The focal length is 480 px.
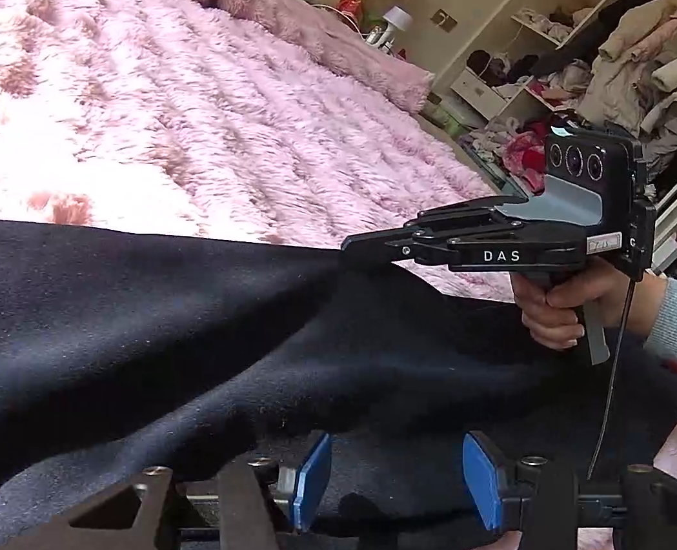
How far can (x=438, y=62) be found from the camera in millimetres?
2776

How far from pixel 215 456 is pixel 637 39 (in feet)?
8.66

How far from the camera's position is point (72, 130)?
0.915 feet

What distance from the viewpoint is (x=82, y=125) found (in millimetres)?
288

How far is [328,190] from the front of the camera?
0.43 m

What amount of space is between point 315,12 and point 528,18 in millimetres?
2025

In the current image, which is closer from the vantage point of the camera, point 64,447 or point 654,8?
point 64,447

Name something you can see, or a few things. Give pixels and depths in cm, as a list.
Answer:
- fluffy pink blanket (78, 90): 31.5 cm

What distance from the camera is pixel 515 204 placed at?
322 millimetres

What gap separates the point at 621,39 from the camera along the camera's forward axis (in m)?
1.92

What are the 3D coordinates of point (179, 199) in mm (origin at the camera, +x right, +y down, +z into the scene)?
(-102, -49, 294)

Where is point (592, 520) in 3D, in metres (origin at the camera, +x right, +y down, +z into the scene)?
(0.048, 0.047, 0.074)

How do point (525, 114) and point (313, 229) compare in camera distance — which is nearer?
point (313, 229)

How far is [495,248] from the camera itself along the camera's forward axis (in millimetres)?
265

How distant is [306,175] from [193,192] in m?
0.15

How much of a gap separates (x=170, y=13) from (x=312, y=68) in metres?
0.28

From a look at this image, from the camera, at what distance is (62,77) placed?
12.32 inches

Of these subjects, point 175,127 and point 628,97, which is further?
point 628,97
